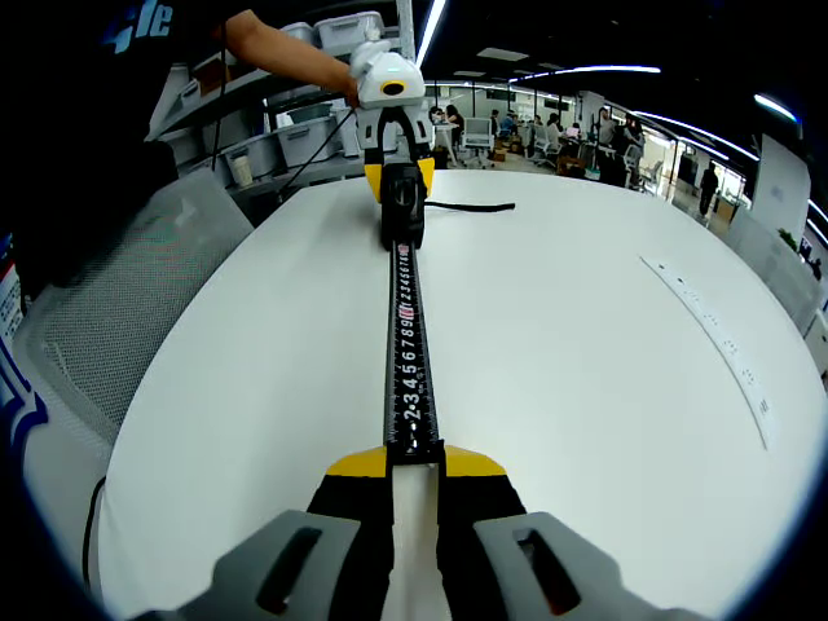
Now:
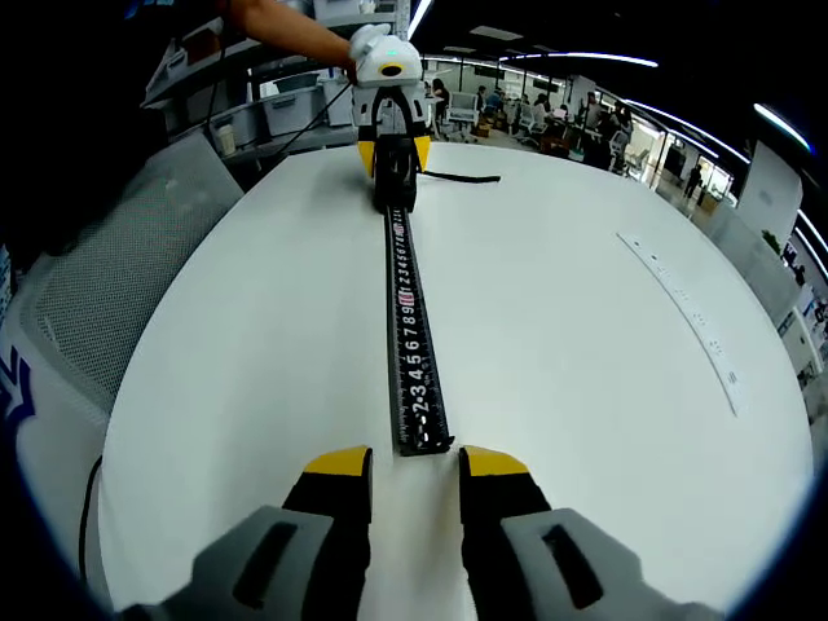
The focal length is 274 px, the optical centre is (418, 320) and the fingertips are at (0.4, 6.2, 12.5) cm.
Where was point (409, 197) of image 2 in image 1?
[417, 230]
